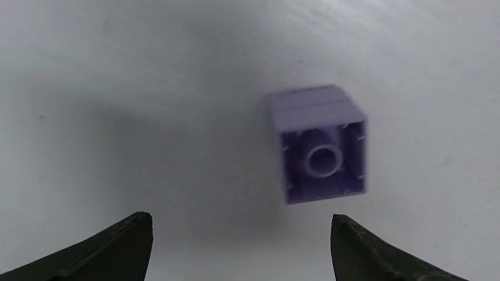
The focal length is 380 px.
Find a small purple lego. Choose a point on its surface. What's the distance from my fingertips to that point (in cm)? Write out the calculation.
Where the fingertips would meet: at (238, 222), depth ≈ 14.9 cm
Small purple lego: at (320, 124), depth ≈ 12.9 cm
Ahead = object depth − fingertip depth = 12.9 − 14.9 = -2.0 cm
Right of the fingertips ≈ 2.9 cm
Down from the fingertips ≈ -3.6 cm
Total distance = √(ahead² + right² + down²) = √((-2.0)² + 2.9² + (-3.6)²) = 5.0 cm
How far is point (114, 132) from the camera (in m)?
0.171
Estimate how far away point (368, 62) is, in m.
0.159
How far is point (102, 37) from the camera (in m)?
0.151
